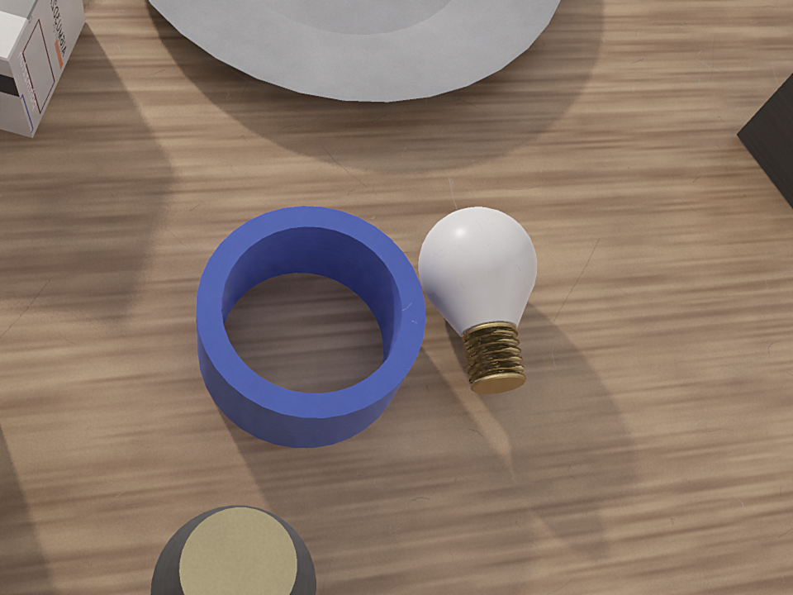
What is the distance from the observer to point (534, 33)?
1.674 ft

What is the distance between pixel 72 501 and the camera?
390 millimetres

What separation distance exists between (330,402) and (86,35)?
245 mm

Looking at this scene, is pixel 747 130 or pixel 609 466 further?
pixel 747 130

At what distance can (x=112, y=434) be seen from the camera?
1.325ft

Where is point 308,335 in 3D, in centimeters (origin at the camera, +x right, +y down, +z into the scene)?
(-4.1, 1.8, 43.8)

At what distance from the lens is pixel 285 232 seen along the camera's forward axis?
40.7cm

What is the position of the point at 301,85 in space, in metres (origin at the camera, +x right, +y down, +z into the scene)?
(-0.048, -0.107, 0.470)

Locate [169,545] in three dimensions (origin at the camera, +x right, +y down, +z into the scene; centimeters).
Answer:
(-6.8, 7.5, 28.1)

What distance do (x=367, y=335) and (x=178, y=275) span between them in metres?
0.09

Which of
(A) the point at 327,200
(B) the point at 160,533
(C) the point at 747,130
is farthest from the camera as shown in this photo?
(C) the point at 747,130

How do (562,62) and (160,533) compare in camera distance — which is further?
(562,62)

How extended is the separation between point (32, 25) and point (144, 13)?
0.291 ft

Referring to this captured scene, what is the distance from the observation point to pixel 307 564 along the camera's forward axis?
28.4cm

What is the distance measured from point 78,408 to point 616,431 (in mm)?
248

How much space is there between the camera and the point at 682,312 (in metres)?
0.48

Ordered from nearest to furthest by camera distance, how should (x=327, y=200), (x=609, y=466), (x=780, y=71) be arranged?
(x=609, y=466), (x=327, y=200), (x=780, y=71)

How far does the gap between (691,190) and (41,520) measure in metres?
0.37

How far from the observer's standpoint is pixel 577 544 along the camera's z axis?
1.383ft

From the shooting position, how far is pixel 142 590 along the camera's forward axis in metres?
0.38

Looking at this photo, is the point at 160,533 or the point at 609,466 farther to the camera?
the point at 609,466

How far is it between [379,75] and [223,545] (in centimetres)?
30.6

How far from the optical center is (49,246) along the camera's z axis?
0.43 metres
